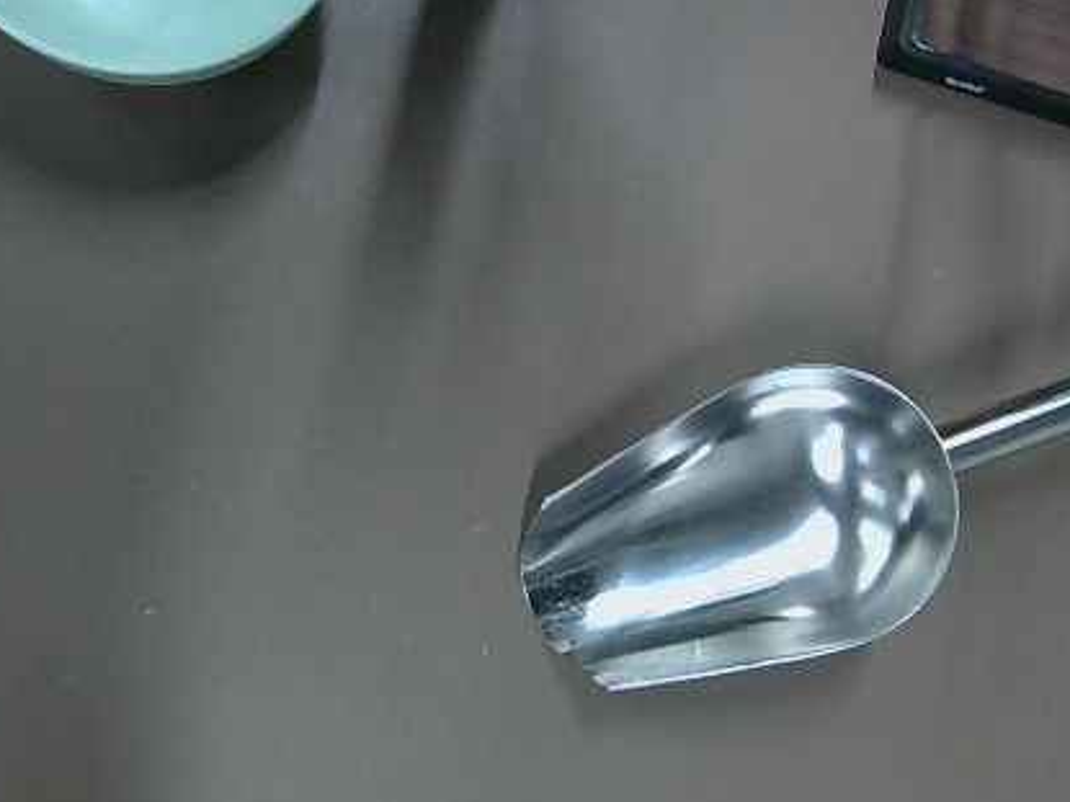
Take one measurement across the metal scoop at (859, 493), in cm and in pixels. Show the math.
True span: about 9.3 cm
Edges: (832, 366), (889, 631)
Span in pixels = sqrt((889 - 832)^2 + (631 - 366)^2) = 271 px
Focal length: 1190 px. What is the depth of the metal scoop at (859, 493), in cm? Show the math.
Distance from the camera = focal length * true span / span in pixels = 1190 * 9.3 / 271 = 40.8 cm
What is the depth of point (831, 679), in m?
0.437
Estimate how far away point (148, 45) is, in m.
0.402
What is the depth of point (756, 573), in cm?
41.3
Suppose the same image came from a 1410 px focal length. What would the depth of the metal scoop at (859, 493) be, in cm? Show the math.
Distance from the camera = focal length * true span / span in pixels = 1410 * 9.3 / 271 = 48.4 cm
